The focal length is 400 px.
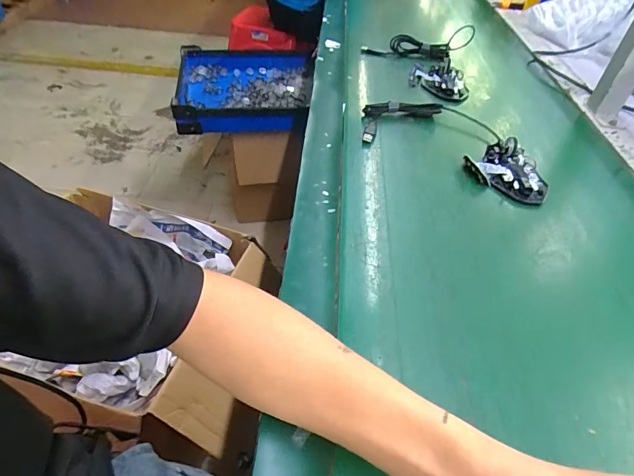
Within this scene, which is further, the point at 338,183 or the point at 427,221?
the point at 338,183

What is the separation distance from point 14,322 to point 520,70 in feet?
3.140

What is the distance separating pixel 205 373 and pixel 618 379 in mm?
435

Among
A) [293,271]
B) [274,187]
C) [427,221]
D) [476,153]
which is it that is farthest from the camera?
[274,187]

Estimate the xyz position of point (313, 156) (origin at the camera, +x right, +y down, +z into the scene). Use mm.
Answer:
(-5, -105, 521)

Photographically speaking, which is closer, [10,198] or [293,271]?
[10,198]

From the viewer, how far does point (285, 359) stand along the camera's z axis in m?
0.254

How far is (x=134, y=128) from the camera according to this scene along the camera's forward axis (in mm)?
1797

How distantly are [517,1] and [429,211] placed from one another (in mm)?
932

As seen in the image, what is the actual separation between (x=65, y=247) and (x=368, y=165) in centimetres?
37.0

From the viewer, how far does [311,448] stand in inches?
10.92

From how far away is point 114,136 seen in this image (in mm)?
1739

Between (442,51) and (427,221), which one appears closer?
(427,221)

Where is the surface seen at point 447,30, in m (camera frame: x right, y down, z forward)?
(0.384, -0.612, 1.188)

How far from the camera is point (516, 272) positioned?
0.414 m

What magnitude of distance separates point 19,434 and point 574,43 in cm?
110.4

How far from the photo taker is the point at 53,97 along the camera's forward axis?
1.877m

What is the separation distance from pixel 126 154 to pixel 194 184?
0.360 meters

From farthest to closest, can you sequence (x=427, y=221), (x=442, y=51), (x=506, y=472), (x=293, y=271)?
(x=442, y=51)
(x=427, y=221)
(x=293, y=271)
(x=506, y=472)

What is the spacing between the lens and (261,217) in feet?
4.916

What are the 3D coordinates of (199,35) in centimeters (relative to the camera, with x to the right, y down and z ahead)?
(-73.3, -126.4, 251.2)

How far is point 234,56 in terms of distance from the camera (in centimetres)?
142.8

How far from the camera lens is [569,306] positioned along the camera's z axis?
0.432m
